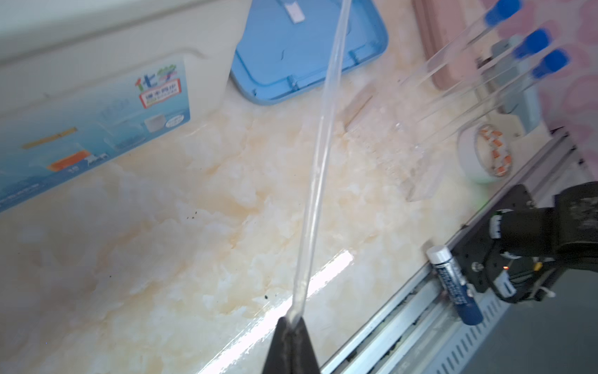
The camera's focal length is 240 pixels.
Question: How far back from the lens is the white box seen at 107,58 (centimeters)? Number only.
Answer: 11.1

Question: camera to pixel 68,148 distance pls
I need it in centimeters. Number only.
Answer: 15.8

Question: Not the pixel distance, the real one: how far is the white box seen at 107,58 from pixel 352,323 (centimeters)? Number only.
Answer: 30.5

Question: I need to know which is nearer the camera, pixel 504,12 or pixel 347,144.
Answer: pixel 504,12

